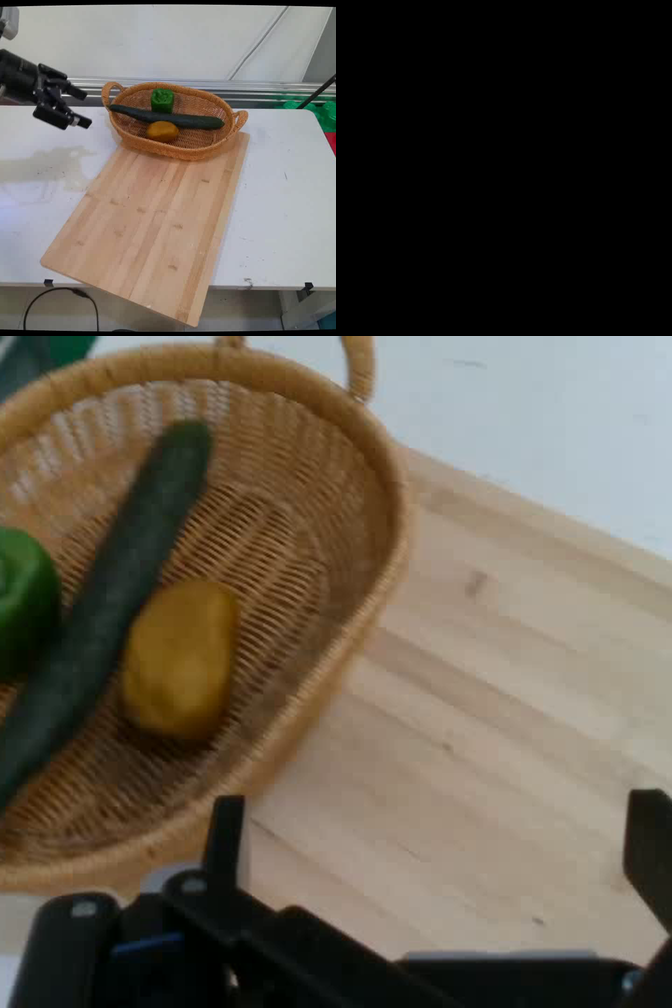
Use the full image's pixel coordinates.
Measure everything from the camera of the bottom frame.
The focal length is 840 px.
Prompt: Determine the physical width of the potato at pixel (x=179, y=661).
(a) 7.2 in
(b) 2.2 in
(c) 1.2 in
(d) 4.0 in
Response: b

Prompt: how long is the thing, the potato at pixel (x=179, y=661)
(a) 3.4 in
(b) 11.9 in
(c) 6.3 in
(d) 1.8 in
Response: a

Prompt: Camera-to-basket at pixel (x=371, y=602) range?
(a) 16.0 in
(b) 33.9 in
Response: a

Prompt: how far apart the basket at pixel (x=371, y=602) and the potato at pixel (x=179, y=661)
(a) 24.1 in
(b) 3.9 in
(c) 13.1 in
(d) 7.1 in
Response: b

